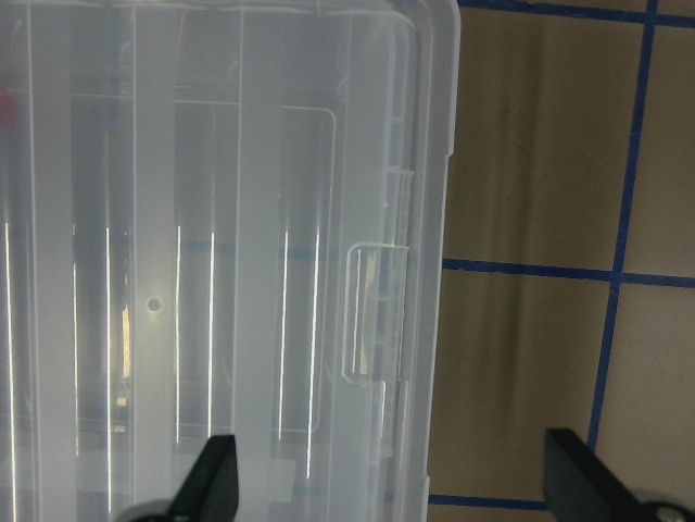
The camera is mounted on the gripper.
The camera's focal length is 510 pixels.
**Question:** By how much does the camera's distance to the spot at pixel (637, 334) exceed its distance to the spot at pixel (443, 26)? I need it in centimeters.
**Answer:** approximately 19.4 centimetres

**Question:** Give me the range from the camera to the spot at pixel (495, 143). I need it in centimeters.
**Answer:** approximately 46.6 centimetres

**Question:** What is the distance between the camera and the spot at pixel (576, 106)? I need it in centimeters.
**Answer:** approximately 46.3 centimetres

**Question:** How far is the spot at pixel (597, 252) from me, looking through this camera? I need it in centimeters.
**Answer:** approximately 47.9 centimetres

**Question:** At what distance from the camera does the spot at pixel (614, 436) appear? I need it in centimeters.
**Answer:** approximately 50.2 centimetres

